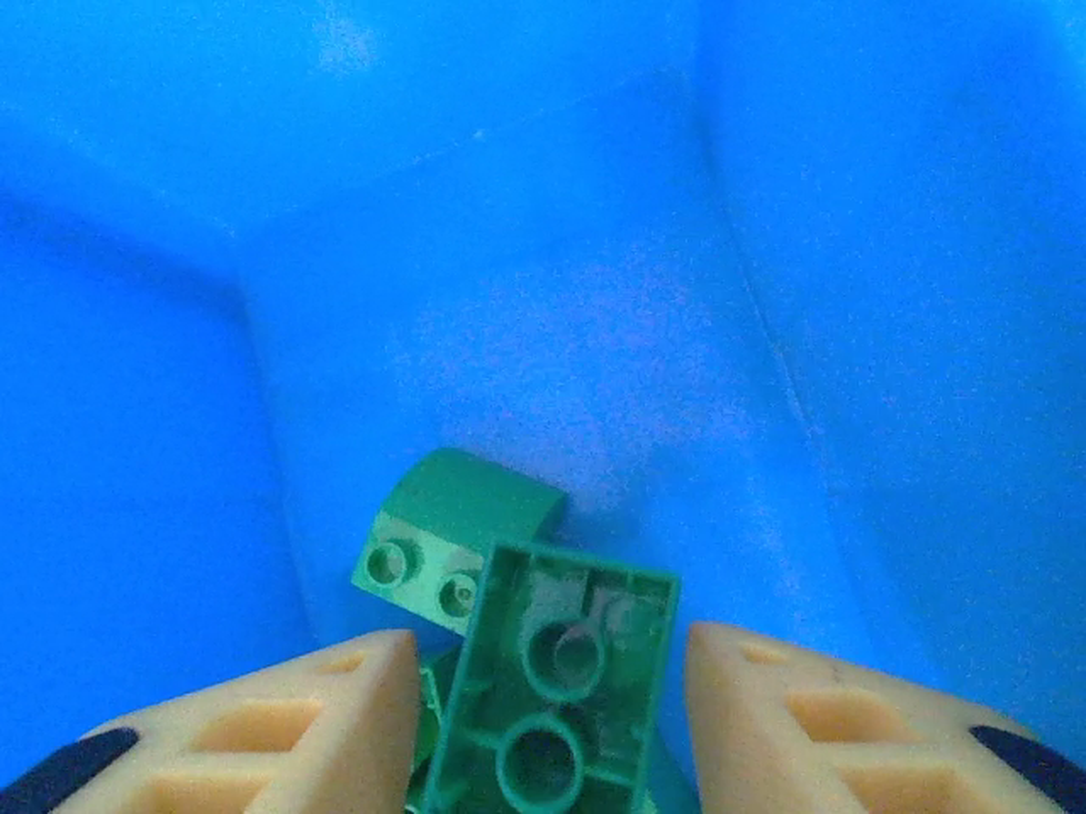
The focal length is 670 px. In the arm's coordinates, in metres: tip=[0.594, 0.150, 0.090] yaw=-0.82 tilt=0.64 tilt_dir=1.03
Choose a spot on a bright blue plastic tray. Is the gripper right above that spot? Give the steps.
Bright blue plastic tray: at (509, 255)
Spot straight below the gripper: (554, 656)
Error right in the picture ≈ -0.020 m
Error up in the picture ≈ 0.084 m
Picture right, in the arm's axes = (cos(yaw), sin(yaw)) = (cos(-0.82), sin(-0.82)) = (0.682, -0.731)
Picture up, in the arm's axes = (-sin(yaw), cos(yaw)) = (0.731, 0.682)
Move = error right × picture right + error up × picture up = -0.020 × (0.682, -0.731) + 0.084 × (0.731, 0.682) = (0.048, 0.072) m
Target = tip + move = (0.594, 0.150) + (0.048, 0.072) = (0.642, 0.222) m
Distance to move = √(0.048² + 0.072²) = 0.087 m
Lined up (within 0.02 m)? 0.087 ≥ 0.02, so no
